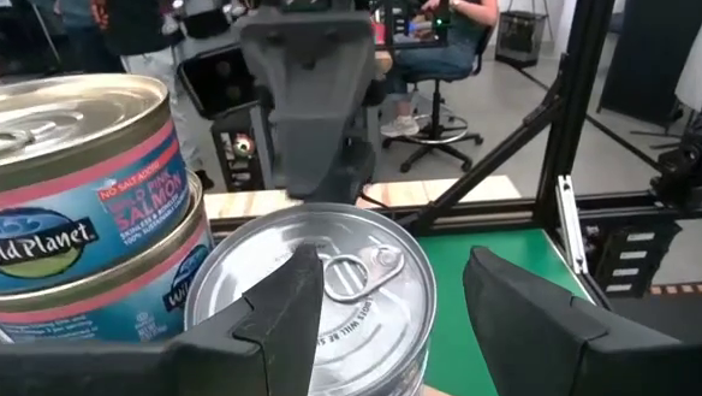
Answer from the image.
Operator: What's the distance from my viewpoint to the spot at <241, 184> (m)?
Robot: 2.34 m.
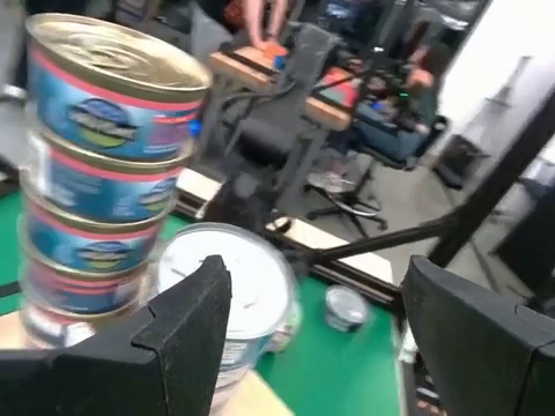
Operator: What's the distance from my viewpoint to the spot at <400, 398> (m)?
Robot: 0.59 m.
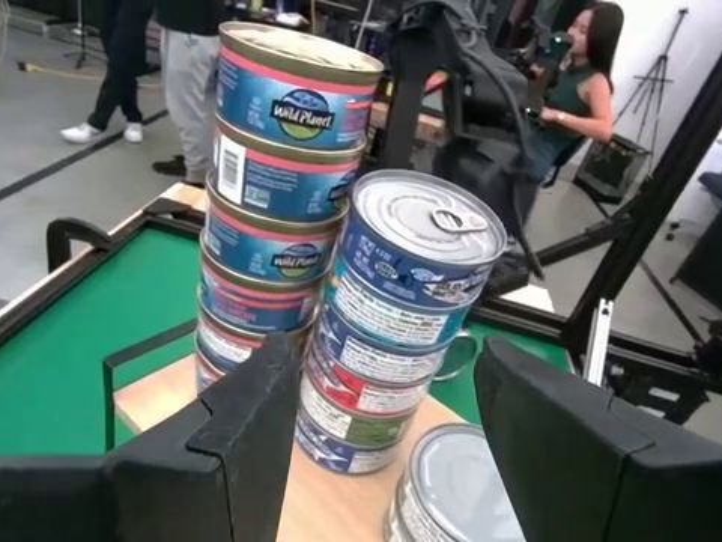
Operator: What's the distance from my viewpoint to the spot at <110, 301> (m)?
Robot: 0.63 m.
